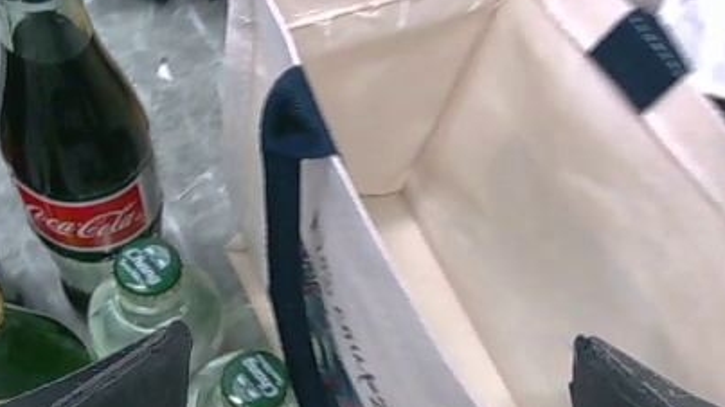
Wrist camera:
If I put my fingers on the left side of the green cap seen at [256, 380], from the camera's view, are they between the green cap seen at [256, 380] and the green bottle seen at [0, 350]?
yes

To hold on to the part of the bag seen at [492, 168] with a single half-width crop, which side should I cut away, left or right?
left

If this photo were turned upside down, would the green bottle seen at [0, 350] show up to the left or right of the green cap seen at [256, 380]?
right

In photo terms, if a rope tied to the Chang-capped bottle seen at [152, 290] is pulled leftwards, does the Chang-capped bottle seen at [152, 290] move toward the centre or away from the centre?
away from the centre

